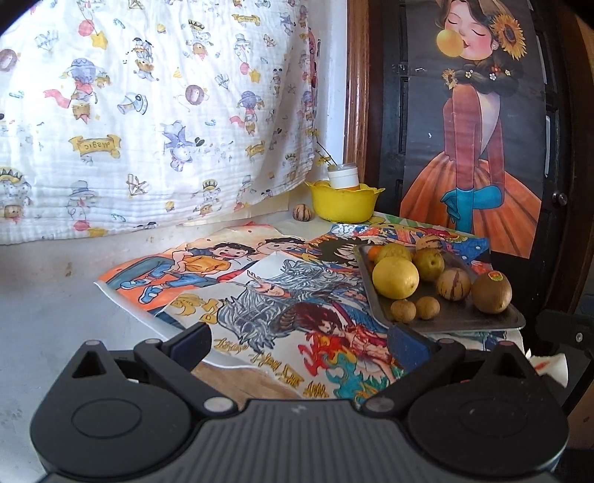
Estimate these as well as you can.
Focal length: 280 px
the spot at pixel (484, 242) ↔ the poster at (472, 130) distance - 59.4 cm
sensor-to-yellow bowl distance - 69.0 cm
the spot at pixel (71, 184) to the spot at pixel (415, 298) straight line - 46.0 cm
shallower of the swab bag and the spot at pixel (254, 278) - Not visible
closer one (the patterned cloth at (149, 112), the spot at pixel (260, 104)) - The patterned cloth at (149, 112)
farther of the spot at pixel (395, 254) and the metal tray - The spot at pixel (395, 254)
